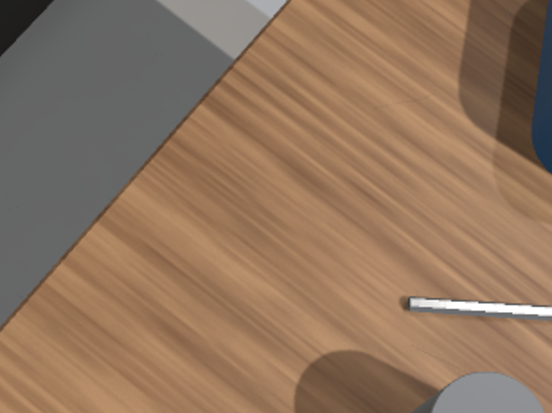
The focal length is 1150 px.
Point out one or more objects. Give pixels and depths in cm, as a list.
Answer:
- hex key (525, 309): 43.3 cm

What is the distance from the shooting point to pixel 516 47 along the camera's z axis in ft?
1.555

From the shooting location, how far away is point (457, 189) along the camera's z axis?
0.452 metres

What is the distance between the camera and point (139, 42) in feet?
3.843

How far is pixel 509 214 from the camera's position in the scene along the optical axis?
1.477 feet
